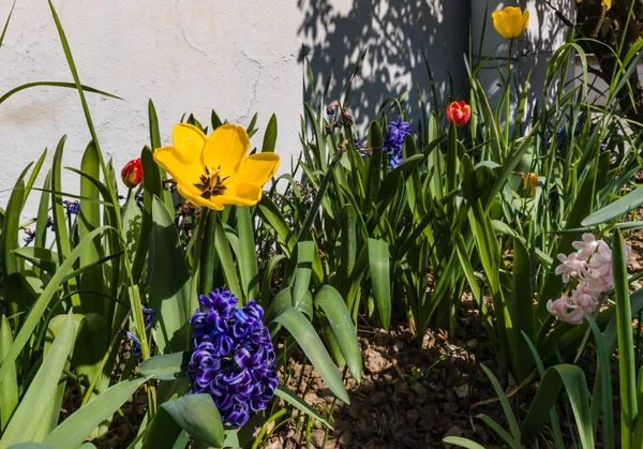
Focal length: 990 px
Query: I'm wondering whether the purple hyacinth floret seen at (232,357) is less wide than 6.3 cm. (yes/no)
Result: No
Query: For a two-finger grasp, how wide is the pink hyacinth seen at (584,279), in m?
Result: 0.057 m
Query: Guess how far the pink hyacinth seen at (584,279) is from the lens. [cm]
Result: 99.3 cm
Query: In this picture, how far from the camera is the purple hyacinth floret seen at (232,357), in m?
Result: 0.906 m
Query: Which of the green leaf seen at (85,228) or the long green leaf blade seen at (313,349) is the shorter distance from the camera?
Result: The long green leaf blade
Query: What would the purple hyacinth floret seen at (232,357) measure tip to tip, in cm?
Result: 12.5 cm
